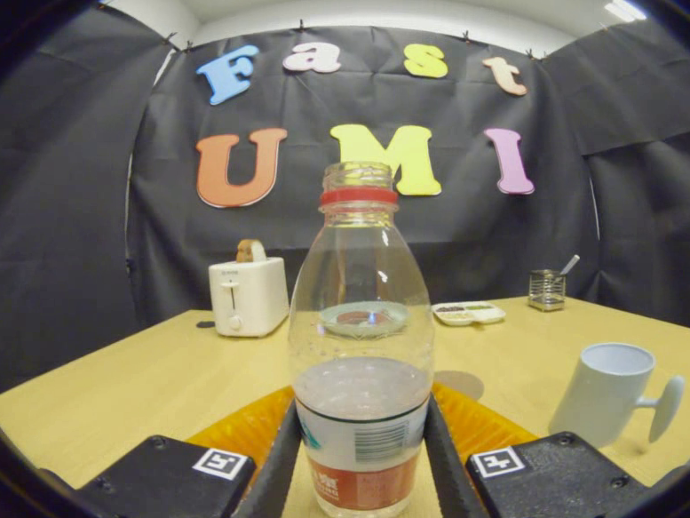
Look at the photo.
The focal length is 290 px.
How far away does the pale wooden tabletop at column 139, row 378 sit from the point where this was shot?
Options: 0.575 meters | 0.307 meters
0.307 meters
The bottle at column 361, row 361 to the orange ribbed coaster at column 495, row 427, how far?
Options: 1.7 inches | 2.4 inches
2.4 inches
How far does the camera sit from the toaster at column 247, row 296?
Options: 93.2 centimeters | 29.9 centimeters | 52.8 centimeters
52.8 centimeters
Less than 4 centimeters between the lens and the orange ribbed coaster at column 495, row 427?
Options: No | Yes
No
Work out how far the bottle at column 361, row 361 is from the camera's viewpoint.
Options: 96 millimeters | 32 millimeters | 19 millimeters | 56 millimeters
96 millimeters
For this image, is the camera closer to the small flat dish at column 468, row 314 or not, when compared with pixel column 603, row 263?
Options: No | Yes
Yes
